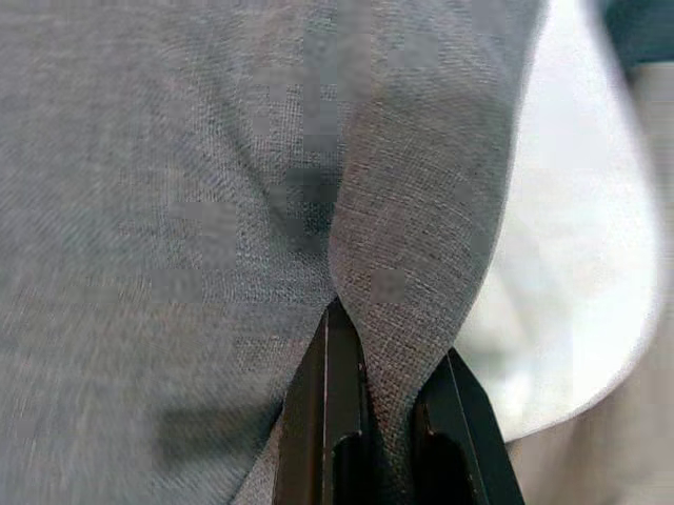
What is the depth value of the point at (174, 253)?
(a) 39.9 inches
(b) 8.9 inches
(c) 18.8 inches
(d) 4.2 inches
(d) 4.2 inches
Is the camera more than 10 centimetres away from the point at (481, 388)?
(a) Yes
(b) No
(b) No
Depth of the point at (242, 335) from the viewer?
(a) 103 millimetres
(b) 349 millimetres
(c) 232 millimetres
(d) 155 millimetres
(a) 103 millimetres
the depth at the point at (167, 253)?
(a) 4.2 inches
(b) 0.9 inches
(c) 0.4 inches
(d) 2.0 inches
(a) 4.2 inches
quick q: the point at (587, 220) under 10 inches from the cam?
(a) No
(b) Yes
(b) Yes
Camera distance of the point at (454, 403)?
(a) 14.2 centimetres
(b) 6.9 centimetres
(b) 6.9 centimetres
